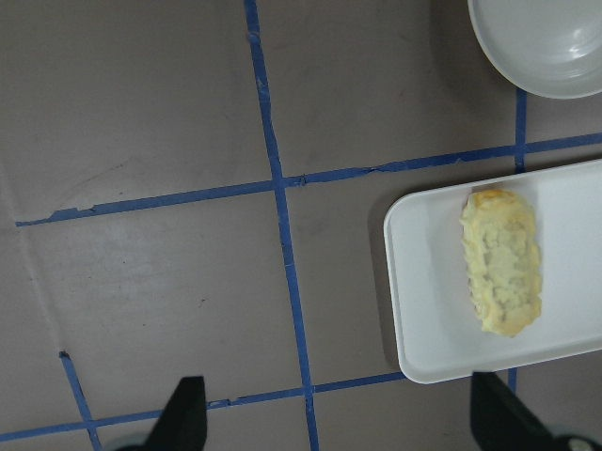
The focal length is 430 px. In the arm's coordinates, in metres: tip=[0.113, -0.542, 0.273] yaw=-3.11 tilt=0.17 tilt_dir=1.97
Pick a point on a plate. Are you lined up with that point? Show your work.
Plate: at (444, 345)
Spot straight below the gripper: (298, 215)
Error right in the image ≈ 0.160 m
Error up in the image ≈ -0.156 m
Image right, in the arm's axes = (cos(yaw), sin(yaw)) = (cos(-3.11), sin(-3.11)) = (-1.000, -0.032)
Image up, in the arm's axes = (-sin(yaw), cos(yaw)) = (0.032, -1.000)
Move = error right · image right + error up · image up = 0.160 · (-1.000, -0.032) + (-0.156) · (0.032, -1.000) = (-0.165, 0.151) m
New position = tip + move = (0.113, -0.542) + (-0.165, 0.151) = (-0.052, -0.391) m
Distance to move = √((-0.165)² + 0.151²) = 0.224 m
Lined up (within 0.02 m)? 0.224 ≥ 0.02, so no
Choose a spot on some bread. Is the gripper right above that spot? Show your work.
Bread: at (499, 218)
Spot straight below the gripper: (298, 215)
Error right in the image ≈ 0.183 m
Error up in the image ≈ 0.000 m
Image right, in the arm's axes = (cos(yaw), sin(yaw)) = (cos(-3.11), sin(-3.11)) = (-1.000, -0.032)
Image up, in the arm's axes = (-sin(yaw), cos(yaw)) = (0.032, -1.000)
Move = error right · image right + error up · image up = 0.183 · (-1.000, -0.032) + 0.000 · (0.032, -1.000) = (-0.183, -0.006) m
New position = tip + move = (0.113, -0.542) + (-0.183, -0.006) = (-0.070, -0.548) m
Distance to move = √((-0.183)² + (-0.006)²) = 0.183 m
Lined up (within 0.02 m)? 0.183 ≥ 0.02, so no
